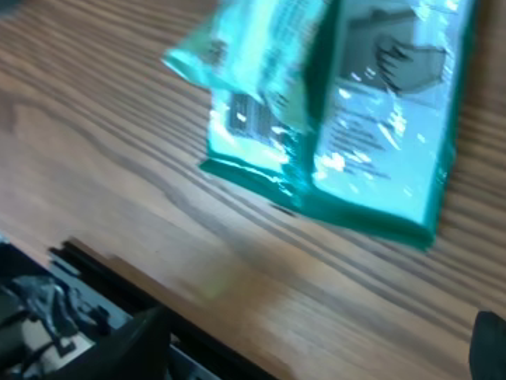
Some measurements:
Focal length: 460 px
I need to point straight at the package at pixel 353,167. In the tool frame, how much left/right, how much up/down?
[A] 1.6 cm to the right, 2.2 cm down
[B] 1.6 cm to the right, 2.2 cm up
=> A
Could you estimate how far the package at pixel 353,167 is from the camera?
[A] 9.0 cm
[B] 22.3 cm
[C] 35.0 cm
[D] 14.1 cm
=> B
